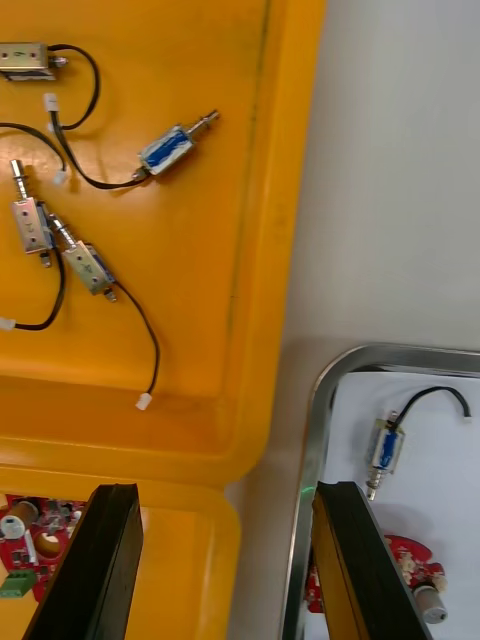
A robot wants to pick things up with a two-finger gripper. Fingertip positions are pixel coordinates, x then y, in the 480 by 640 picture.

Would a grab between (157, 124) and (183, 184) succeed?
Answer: Yes

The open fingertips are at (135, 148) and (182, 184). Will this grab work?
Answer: Yes

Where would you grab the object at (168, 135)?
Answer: [[142, 128], [173, 194]]

